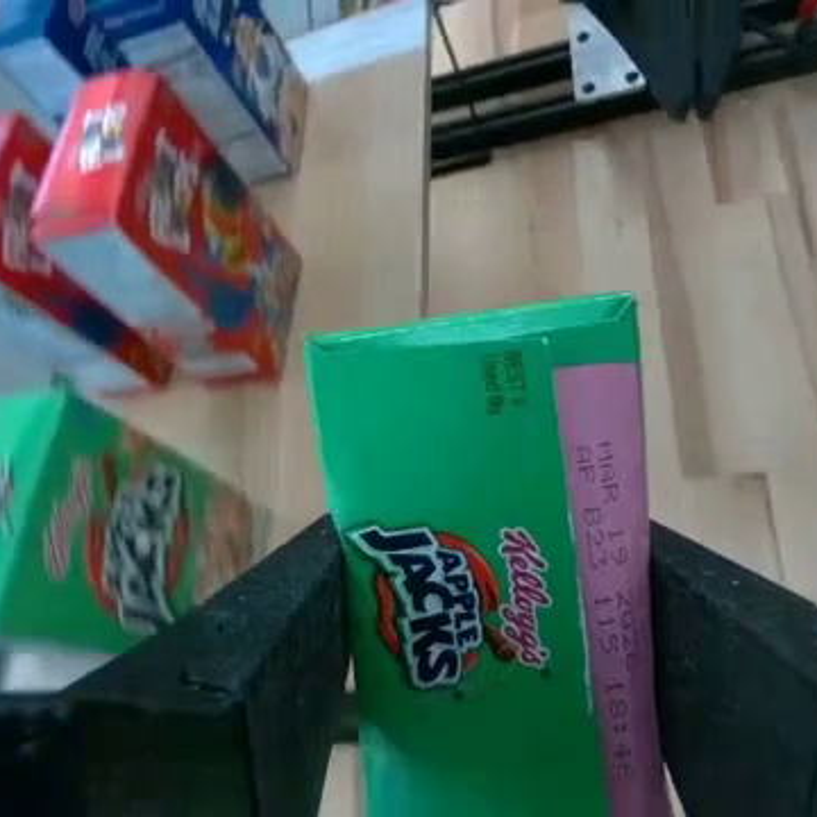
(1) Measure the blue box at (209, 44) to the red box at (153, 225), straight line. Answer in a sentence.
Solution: They're about 5.0 inches apart.
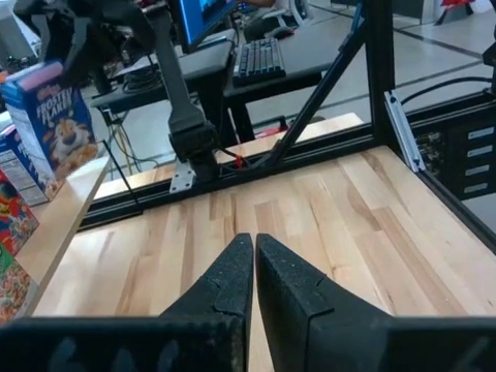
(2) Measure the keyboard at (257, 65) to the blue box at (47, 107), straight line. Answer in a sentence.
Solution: They're about 32.3 inches apart.
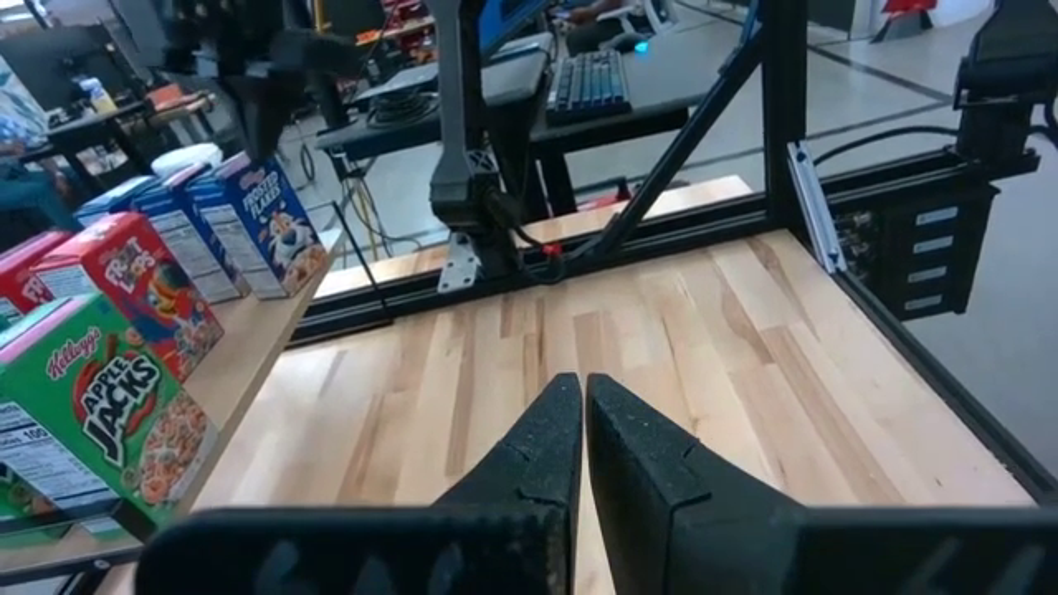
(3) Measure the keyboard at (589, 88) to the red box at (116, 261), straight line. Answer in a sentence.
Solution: They're about 34.8 inches apart.
